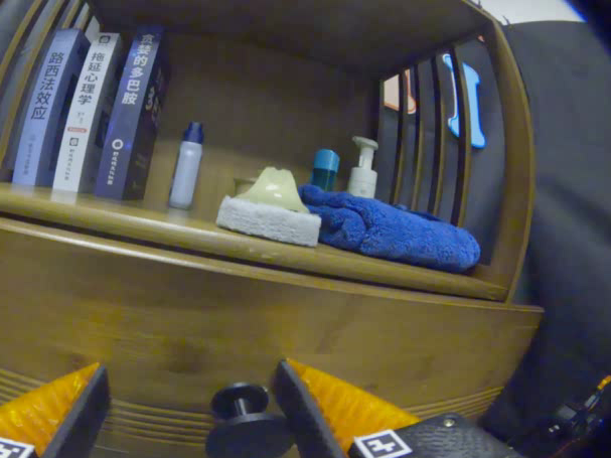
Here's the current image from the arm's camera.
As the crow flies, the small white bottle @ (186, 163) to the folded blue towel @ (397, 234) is 286 mm.
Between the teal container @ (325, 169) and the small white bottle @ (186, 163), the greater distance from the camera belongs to the teal container.
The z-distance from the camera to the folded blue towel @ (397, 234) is 276 mm.
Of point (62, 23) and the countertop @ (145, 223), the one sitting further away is point (62, 23).
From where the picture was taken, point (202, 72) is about 501 mm away.
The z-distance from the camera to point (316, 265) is 193 mm.
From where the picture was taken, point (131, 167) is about 341 mm away.
